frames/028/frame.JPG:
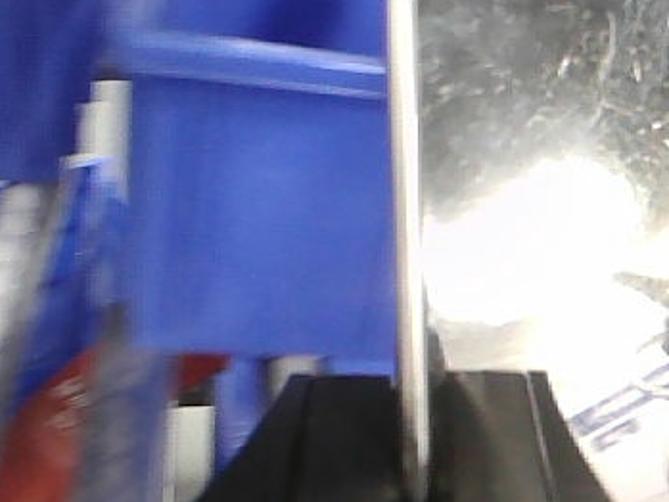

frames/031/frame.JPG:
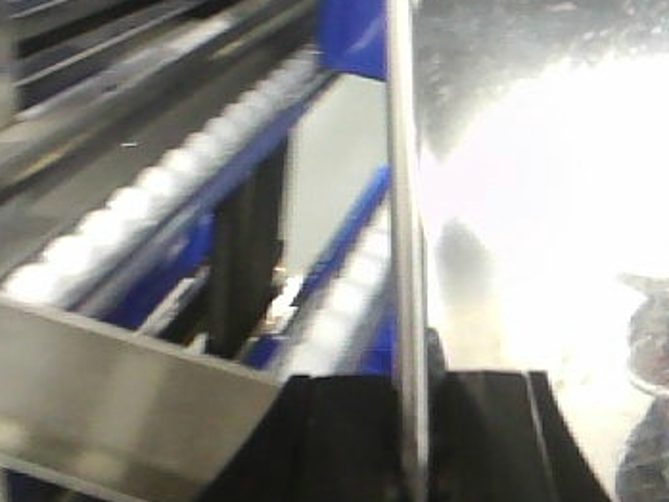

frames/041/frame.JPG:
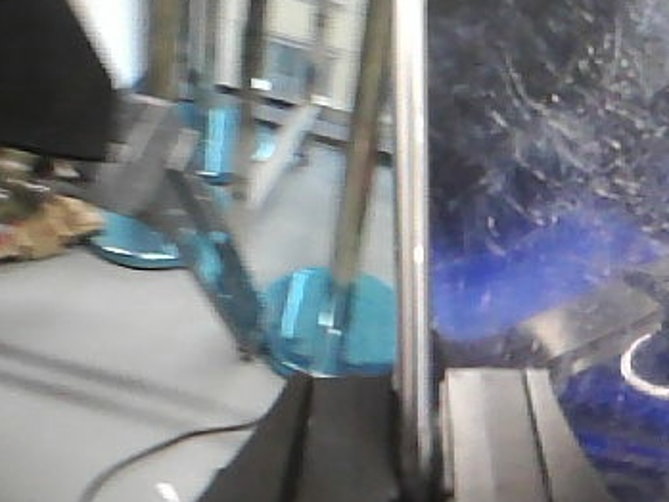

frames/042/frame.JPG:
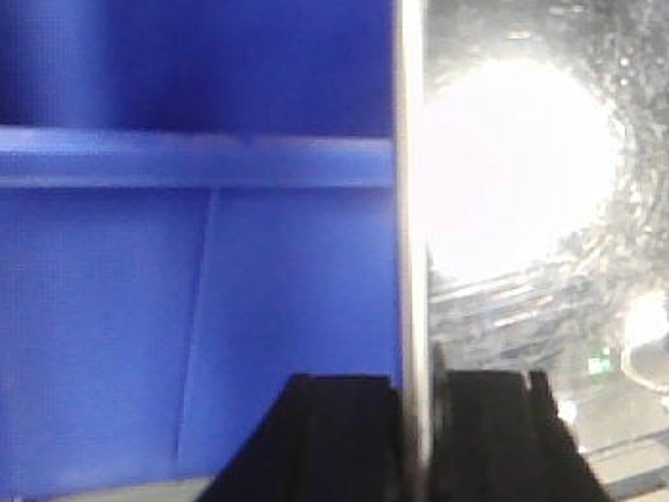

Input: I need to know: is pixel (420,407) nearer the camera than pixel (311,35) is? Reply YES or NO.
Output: YES
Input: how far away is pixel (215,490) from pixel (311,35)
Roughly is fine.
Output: 0.62m
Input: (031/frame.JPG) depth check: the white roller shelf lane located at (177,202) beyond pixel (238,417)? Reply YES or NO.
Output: YES
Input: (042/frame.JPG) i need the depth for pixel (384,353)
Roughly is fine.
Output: 0.43m
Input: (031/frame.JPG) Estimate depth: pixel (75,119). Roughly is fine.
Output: 0.61m
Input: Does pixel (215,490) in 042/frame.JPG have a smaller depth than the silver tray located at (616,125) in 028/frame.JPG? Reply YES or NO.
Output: YES
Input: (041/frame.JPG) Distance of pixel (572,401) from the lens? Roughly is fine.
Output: 0.18m
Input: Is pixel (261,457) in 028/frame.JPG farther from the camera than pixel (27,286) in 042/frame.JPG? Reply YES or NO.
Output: NO
